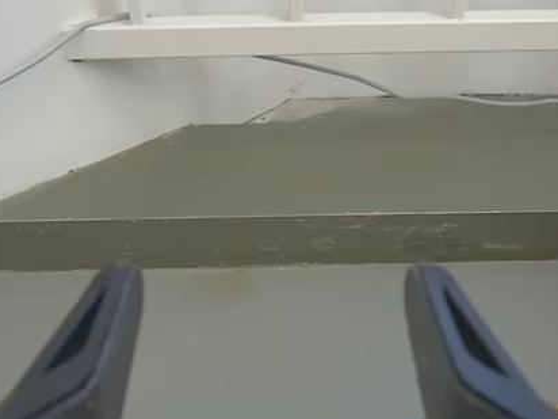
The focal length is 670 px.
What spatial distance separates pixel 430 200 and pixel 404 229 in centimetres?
5.2

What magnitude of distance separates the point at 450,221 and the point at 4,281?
0.55 meters

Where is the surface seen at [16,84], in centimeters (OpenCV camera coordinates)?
(-30.4, -14.6, 75.9)

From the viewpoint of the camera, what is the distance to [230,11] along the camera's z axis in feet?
3.10

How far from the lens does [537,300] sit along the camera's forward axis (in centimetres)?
76.6

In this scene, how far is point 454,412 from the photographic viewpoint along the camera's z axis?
3.24 inches

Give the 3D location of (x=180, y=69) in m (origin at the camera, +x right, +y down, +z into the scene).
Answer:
(-0.139, -0.197, 0.933)

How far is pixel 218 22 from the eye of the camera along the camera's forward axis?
80.1 cm

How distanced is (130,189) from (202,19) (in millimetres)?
227

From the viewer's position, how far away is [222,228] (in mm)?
787

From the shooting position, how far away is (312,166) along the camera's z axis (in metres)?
0.88

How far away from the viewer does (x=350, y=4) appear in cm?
102.5

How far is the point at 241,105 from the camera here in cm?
101.8

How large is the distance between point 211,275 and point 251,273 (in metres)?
0.05

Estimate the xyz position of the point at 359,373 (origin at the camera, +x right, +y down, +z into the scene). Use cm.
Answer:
(8.3, 16.9, 67.7)

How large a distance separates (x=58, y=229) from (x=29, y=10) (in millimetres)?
251

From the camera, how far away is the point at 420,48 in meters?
0.81

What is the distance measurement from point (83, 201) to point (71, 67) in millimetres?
164
